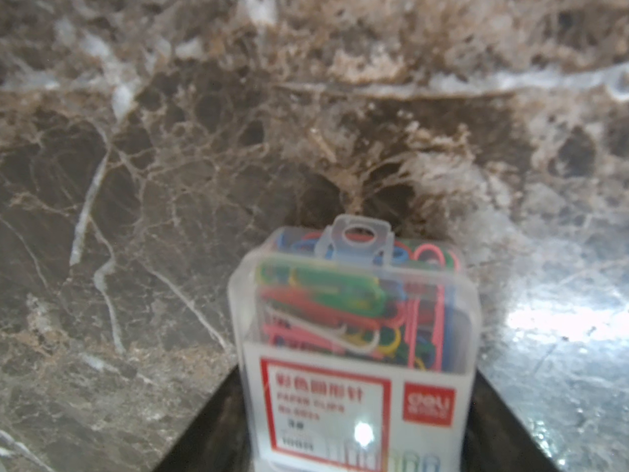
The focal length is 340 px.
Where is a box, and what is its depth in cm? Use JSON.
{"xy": [368, 416], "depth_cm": 7.1}
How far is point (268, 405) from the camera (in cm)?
7.6
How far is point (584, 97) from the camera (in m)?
0.067
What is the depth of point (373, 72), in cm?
7.3
